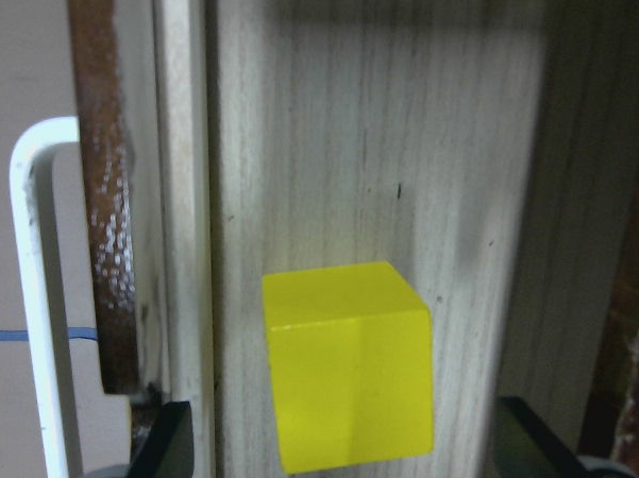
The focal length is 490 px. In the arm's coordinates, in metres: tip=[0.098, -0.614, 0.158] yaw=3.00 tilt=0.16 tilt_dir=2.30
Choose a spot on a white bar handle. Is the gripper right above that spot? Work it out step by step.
White bar handle: pixel (41, 140)
Spot straight below the gripper: (339, 410)
Gap right in the picture ≈ -0.083 m
Gap up in the picture ≈ 0.089 m
Picture right, in the arm's axes = (cos(yaw), sin(yaw)) = (cos(3.00), sin(3.00)) = (-0.990, 0.141)
Picture up, in the arm's axes = (-sin(yaw), cos(yaw)) = (-0.141, -0.990)
Move = gap right * picture right + gap up * picture up = -0.083 * (-0.990, 0.141) + 0.089 * (-0.141, -0.990) = (0.070, -0.100) m
Goal = tip + move = (0.098, -0.614) + (0.070, -0.100) = (0.168, -0.714) m
Length of the move = sqrt(0.070^2 + (-0.100)^2) = 0.122 m
Lined up (within 0.02 m)? 0.122 >= 0.02, so no
